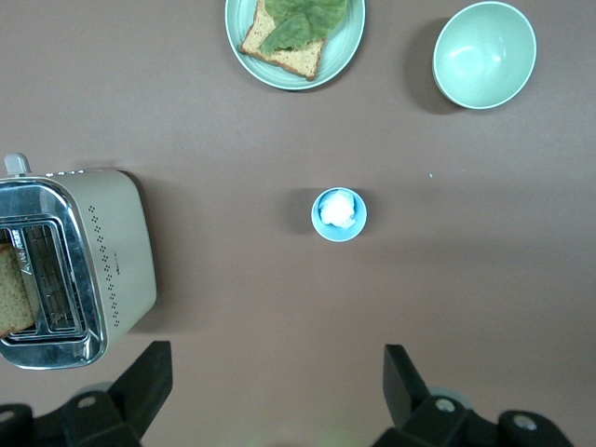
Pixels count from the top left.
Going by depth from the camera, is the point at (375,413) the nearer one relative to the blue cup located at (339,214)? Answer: No.
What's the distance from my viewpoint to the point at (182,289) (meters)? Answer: About 0.630 meters.
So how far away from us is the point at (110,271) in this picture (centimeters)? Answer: About 47.7 centimeters.
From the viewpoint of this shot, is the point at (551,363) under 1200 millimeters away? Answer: Yes.
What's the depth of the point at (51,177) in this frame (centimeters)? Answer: About 44.1 centimeters.
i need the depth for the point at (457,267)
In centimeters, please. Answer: About 59.9 centimeters.
